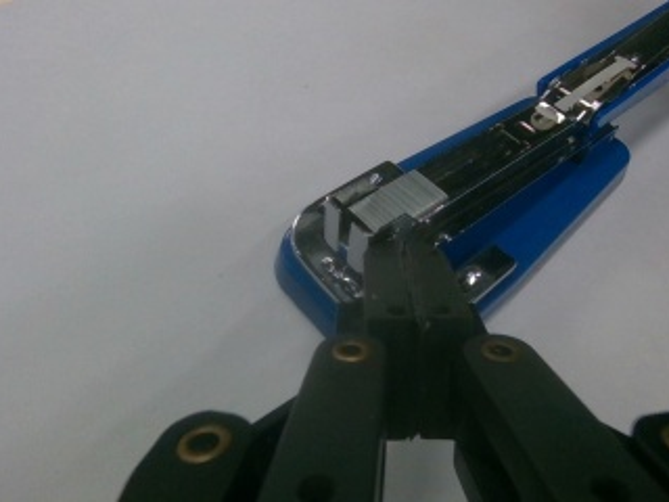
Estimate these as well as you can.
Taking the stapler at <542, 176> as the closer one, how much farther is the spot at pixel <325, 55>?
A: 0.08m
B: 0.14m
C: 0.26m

A

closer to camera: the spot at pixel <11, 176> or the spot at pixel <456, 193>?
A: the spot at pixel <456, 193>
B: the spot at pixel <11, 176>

A

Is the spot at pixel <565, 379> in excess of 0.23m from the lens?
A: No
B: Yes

A

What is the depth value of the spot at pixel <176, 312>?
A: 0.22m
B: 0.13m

B

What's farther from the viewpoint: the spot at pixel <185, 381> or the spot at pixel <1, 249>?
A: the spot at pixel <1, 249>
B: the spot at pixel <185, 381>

A

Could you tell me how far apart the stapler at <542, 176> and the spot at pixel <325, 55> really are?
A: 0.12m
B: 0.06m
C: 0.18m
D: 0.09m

A

